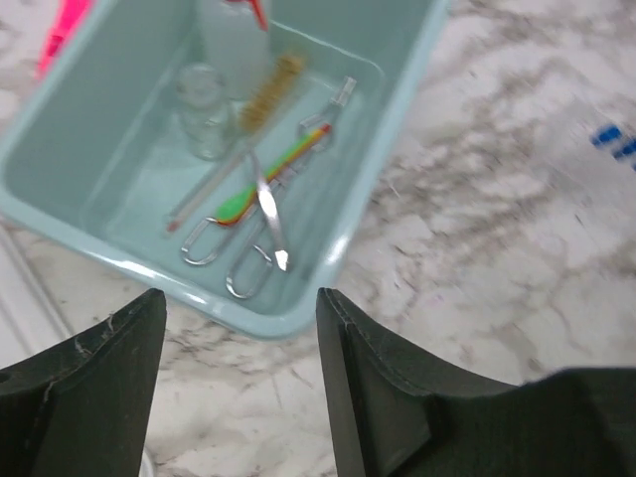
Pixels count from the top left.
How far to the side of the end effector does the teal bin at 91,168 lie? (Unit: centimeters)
12.6 cm to the left

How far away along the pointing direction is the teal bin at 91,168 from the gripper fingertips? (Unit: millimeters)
180 mm

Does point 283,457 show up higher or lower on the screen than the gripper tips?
lower

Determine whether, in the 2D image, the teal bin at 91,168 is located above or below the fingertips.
above

